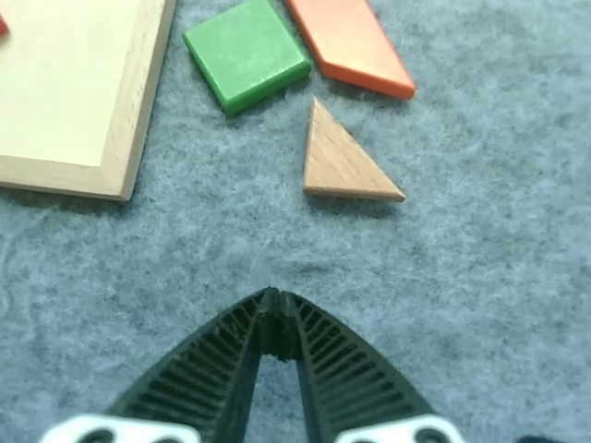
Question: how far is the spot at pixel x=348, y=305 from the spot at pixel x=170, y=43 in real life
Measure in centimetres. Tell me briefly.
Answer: About 12.2 centimetres apart.

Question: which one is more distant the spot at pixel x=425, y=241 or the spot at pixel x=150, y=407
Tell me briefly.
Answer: I'd go with the spot at pixel x=425, y=241.

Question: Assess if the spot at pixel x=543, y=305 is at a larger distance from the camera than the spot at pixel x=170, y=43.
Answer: no

